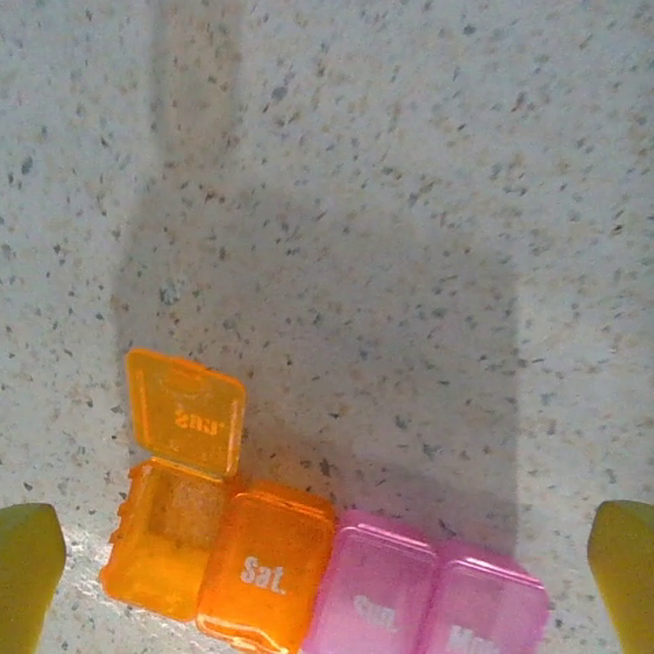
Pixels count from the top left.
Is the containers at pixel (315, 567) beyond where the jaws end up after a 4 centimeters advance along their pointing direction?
No.

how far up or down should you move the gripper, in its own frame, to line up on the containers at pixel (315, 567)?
Down: 4.4 centimeters.

